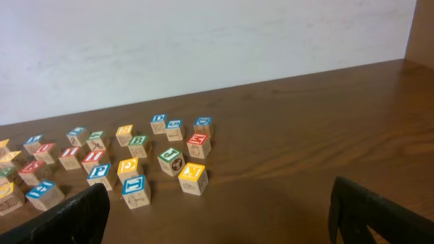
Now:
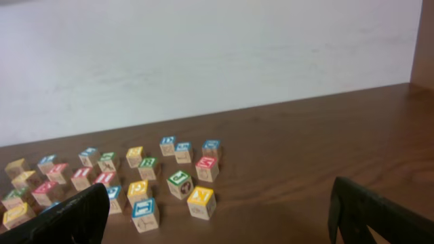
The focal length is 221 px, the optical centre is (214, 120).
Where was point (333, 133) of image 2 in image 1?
[326, 109]
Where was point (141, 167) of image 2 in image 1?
[131, 144]
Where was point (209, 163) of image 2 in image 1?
[201, 140]
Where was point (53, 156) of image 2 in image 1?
[39, 136]
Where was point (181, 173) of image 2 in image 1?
[172, 150]
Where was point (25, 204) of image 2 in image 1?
[11, 184]
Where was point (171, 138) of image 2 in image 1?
[162, 116]
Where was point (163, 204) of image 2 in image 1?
[154, 181]
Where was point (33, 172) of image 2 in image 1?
[19, 152]
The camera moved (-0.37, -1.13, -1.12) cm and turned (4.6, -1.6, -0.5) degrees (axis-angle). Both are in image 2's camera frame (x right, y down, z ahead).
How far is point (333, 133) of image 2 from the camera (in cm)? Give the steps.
In image 1: (326, 109)
Lens distortion: small
Corrected for the turn = (326, 109) rotated by (-4.6, 1.6, 0.5) degrees = (334, 128)
Shift in y = 128 - 133 = -5 px, too small to triangulate
Depth by eye ≈ 45.1 cm
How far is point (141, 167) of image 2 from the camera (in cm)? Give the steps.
In image 1: (131, 144)
Lens distortion: small
Corrected for the turn = (131, 144) rotated by (-4.6, 1.6, 0.5) degrees = (137, 161)
Shift in y = 161 - 167 = -6 px, too small to triangulate
Depth by eye ≈ 40.1 cm
